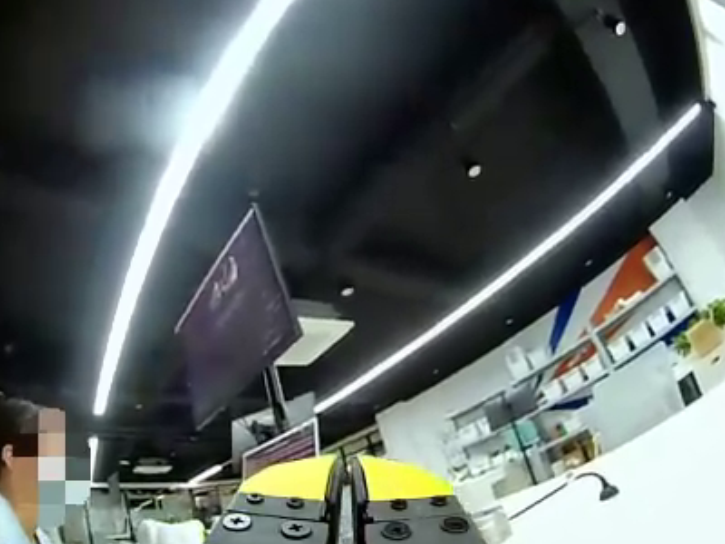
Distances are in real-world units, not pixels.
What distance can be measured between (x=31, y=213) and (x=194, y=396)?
2.05 metres

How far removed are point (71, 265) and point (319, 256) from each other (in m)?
1.99

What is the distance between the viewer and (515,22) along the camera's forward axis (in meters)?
1.88

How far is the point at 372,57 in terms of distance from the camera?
1906mm

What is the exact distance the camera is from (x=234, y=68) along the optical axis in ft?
4.71

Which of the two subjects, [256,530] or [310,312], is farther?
[310,312]

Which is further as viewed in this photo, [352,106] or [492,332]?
[492,332]

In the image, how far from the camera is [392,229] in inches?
118.85

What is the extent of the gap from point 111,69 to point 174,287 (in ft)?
5.84

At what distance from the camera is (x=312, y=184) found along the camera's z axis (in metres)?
2.48

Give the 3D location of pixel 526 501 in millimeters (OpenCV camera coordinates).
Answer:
(448, 609, 824)

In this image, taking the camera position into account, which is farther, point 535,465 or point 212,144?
point 535,465

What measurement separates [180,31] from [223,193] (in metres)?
1.09

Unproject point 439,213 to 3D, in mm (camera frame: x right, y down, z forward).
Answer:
(622, -477, 3025)

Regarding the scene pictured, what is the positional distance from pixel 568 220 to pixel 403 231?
1.73 meters

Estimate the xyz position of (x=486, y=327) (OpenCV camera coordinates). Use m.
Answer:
(1.671, 0.734, 4.922)

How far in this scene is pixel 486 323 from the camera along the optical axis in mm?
4858

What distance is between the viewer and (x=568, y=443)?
4.23 m

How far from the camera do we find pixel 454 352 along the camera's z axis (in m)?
5.18

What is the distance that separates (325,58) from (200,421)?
183.8 cm

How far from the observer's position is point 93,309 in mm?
2650

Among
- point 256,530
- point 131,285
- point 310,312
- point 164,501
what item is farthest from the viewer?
point 164,501

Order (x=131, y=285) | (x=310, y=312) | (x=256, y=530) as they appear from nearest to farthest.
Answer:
(x=256, y=530) < (x=131, y=285) < (x=310, y=312)
